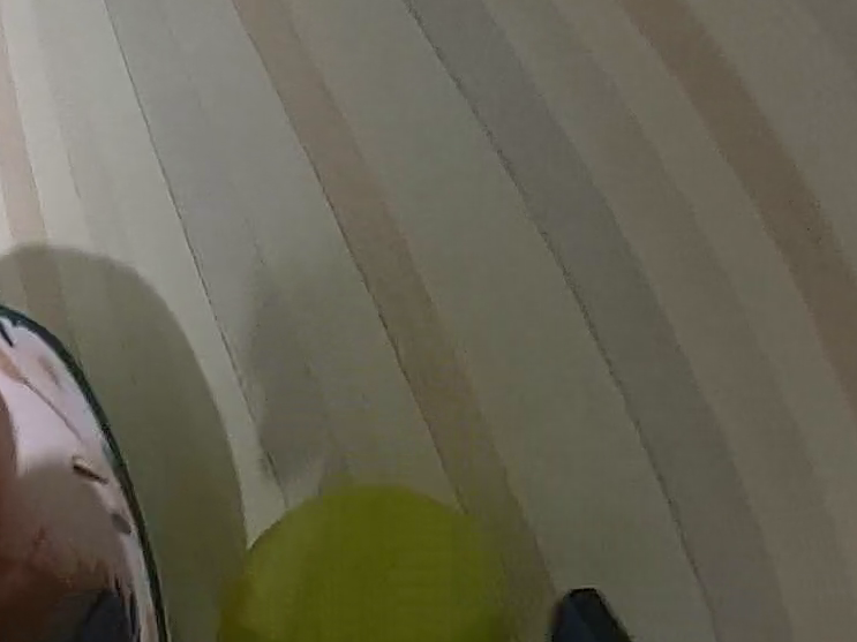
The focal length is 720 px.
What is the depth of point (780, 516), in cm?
12.4
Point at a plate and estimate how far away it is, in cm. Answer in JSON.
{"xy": [55, 480], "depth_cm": 18.3}
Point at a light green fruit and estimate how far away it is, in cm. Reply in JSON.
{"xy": [363, 625], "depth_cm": 10.3}
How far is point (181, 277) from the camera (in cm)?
18.0
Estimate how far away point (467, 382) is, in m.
0.15
